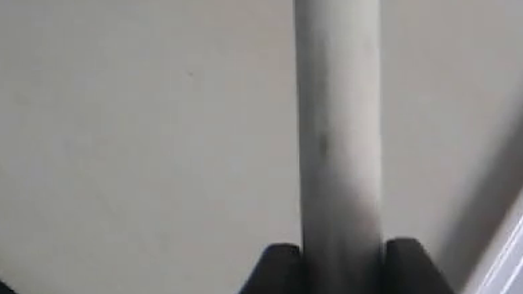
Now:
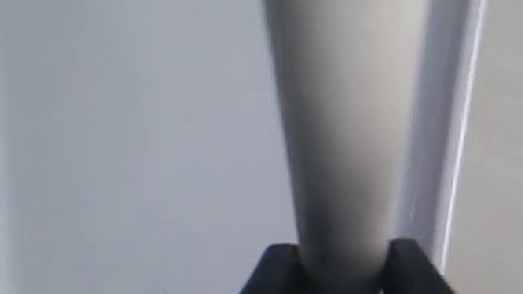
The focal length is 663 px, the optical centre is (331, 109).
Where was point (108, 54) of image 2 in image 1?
out of view
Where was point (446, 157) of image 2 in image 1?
out of view
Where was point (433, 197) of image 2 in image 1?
out of view
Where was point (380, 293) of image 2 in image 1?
on the gripper
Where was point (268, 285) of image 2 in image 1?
on the gripper
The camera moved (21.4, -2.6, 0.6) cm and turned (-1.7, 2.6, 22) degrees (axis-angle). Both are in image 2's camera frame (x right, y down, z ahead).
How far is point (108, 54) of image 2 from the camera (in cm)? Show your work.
Same point in image 1: out of view, so can't triangulate
Depth ≈ 25.5 cm
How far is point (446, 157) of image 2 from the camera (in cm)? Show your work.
Same point in image 1: out of view, so can't triangulate
Depth ≈ 27.4 cm
